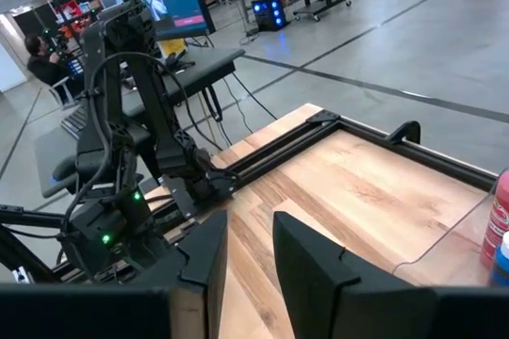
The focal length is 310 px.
range to the pink-red bottle from gripper tips:
380 mm
